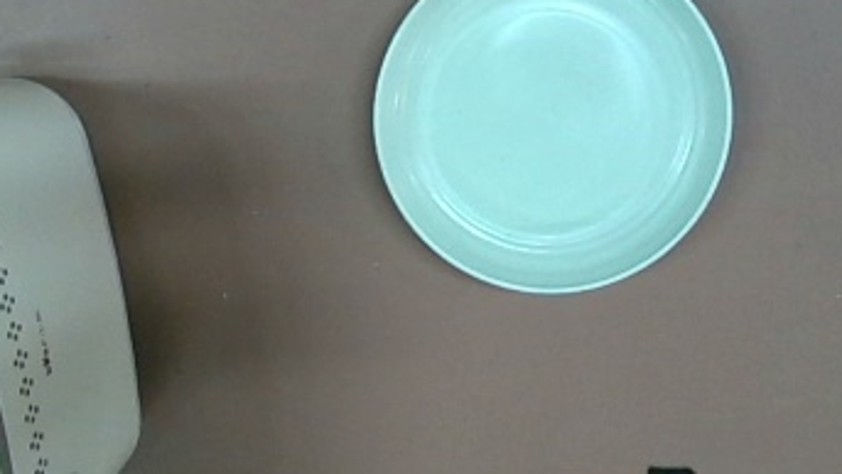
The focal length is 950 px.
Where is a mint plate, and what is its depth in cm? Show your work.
Location: (551, 111)
Opposite edges: (374, 116), (732, 116)
Size in the image = 732 − 374 = 358 px
Physical size ≈ 20.1 cm
Depth = focal length × physical size / size in the image = 950 × 20.1 / 358 = 53.3 cm
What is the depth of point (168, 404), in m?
0.58
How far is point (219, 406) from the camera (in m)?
0.58
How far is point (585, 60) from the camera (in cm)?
54.1
